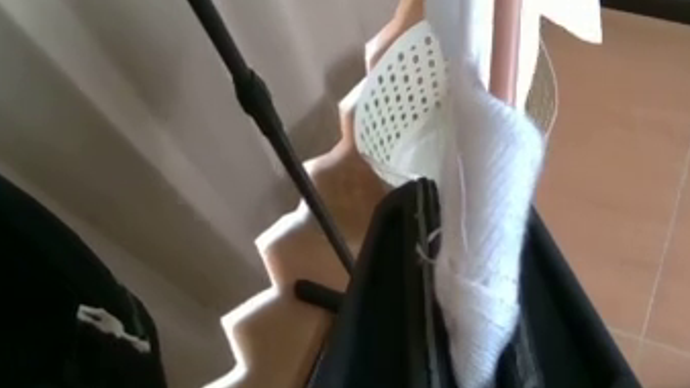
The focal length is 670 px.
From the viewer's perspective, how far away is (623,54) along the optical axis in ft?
5.175

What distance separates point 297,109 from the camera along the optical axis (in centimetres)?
145.6

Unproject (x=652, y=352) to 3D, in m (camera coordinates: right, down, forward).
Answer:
(0.602, 0.310, 1.235)

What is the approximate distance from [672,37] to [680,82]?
0.137 meters

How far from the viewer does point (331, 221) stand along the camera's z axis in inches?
40.67

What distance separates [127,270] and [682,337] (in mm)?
1044

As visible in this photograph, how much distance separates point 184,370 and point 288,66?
0.660m

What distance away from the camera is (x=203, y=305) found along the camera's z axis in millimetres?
1378

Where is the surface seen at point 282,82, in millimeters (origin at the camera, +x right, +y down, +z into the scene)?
(-124, -223, 1363)

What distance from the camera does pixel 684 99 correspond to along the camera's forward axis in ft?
4.850

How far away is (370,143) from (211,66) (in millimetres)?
364

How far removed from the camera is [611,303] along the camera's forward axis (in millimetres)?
1298

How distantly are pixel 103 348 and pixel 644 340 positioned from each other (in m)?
1.069

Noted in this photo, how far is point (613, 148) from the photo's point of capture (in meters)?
1.463

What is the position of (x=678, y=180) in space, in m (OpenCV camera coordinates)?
(0.728, -0.030, 1.389)

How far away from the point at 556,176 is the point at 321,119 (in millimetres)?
557

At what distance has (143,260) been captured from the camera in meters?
1.177

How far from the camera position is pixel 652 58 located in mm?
1551
